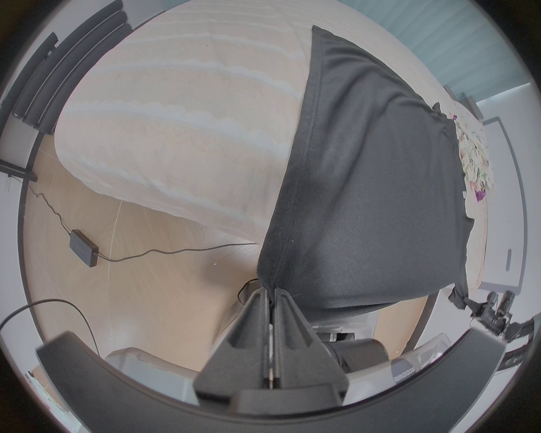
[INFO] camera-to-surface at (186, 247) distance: 51.3 centimeters
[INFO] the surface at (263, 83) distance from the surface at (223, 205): 13.5 centimeters
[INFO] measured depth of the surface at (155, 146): 10.4 centimeters
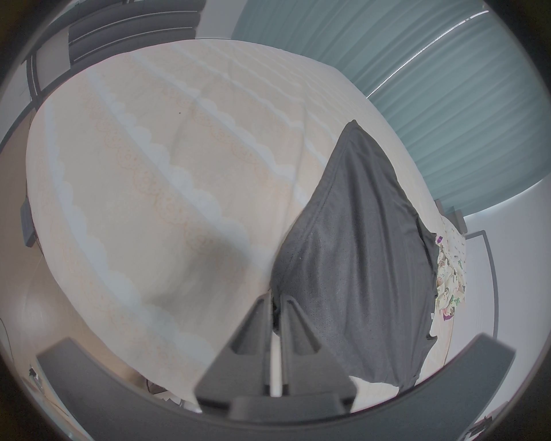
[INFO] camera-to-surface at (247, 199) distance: 11.8 centimeters
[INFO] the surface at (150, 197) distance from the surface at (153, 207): 0.8 centimeters
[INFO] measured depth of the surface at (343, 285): 13.0 centimeters
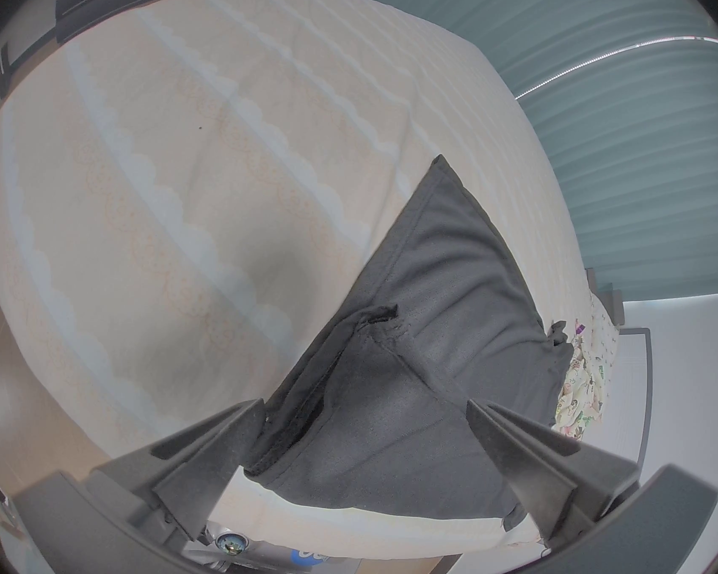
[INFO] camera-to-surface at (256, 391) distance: 10.3 centimeters
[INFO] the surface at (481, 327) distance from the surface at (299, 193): 20.5 centimeters
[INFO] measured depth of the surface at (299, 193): 12.9 centimeters
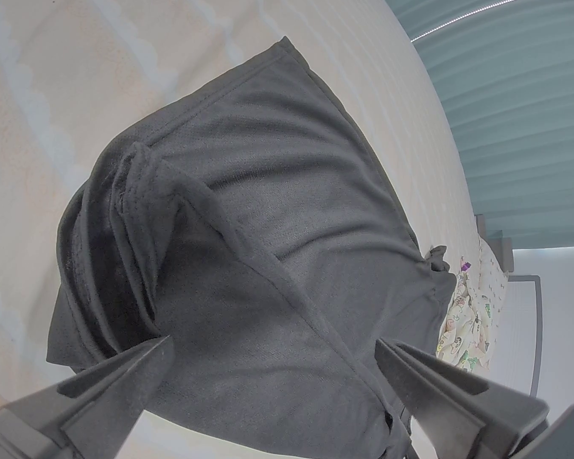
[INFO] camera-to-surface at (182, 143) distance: 12.1 centimeters
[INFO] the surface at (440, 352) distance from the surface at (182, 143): 66.8 centimeters
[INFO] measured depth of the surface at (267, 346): 14.0 centimeters
